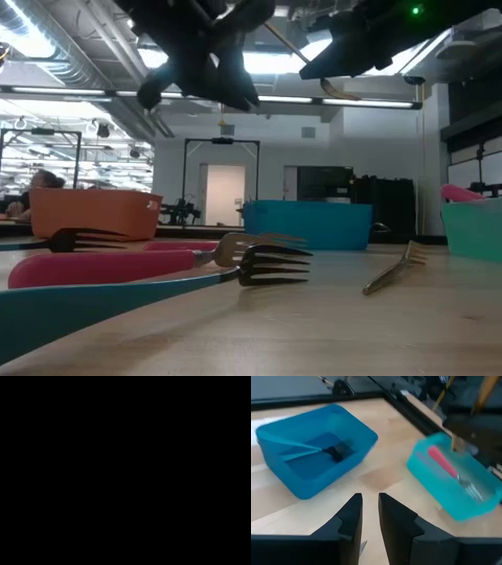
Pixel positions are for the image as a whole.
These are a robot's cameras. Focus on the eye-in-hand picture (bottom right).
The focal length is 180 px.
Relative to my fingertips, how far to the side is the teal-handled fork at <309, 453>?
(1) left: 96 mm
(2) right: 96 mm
(1)
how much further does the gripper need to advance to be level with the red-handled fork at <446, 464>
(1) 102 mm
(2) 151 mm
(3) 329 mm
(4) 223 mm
(4)
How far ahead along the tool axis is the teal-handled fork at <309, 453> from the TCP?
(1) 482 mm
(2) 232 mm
(2)
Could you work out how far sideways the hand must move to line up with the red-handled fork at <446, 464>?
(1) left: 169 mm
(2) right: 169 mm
(2)
